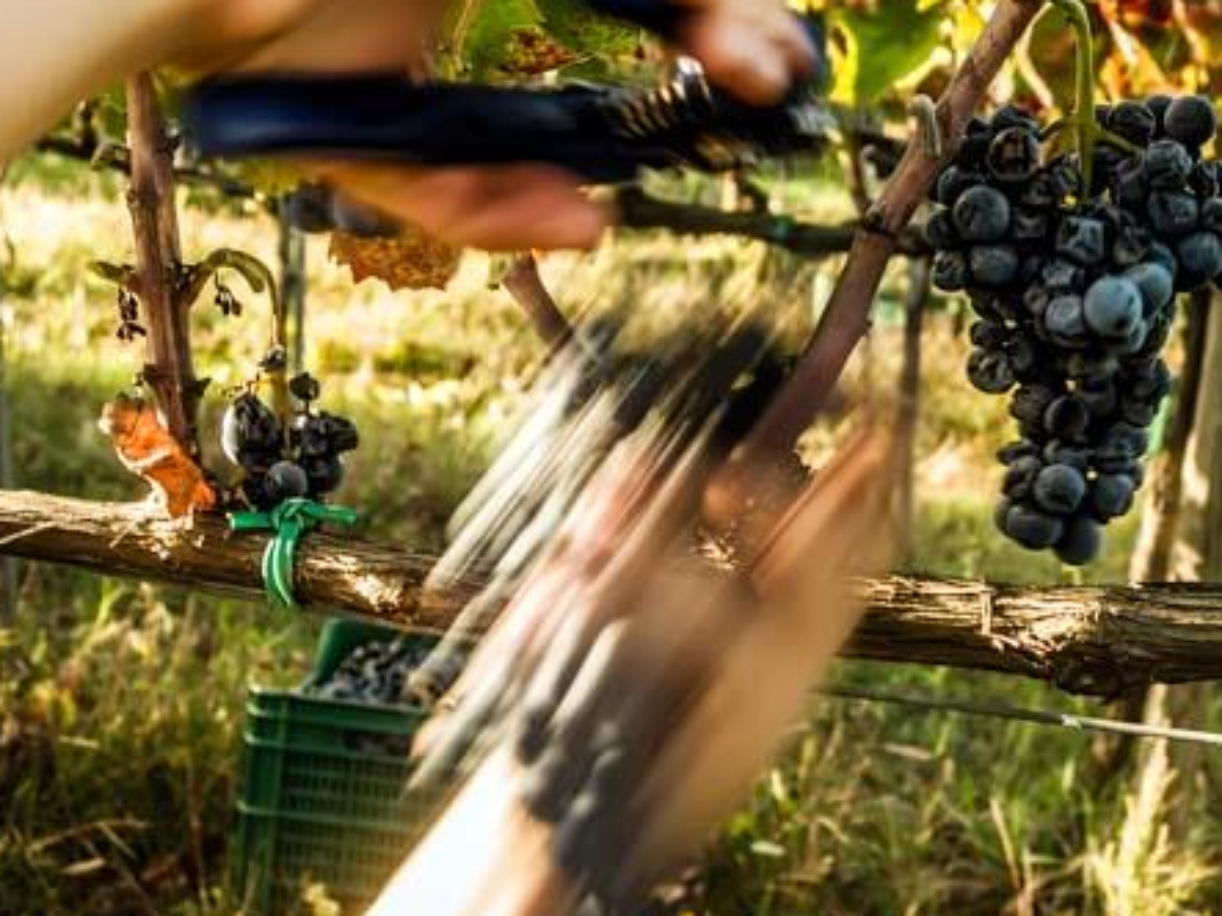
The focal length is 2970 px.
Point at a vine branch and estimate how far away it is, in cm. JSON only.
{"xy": [147, 128], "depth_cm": 126.6}
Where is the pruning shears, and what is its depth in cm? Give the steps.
Pixel: (519, 111)
Opposite edges: (183, 117), (823, 73)
Apparent span = √((823 − 183)² + (117 − 73)²) = 642 px
Real span ≈ 18.5 cm
Depth = focal length × real span / apparent span = 2970 × 18.5 / 642 = 85.6 cm
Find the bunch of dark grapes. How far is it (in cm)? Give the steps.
Pixel: (1088, 296)
Opposite edges: (1044, 544), (1121, 103)
Apparent span = √((1121 − 1044)² + (544 − 103)²) = 448 px
Real span ≈ 18.7 cm
Depth = focal length × real span / apparent span = 2970 × 18.7 / 448 = 124.0 cm
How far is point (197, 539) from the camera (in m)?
1.26
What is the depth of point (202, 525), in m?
1.26
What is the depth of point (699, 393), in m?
0.92
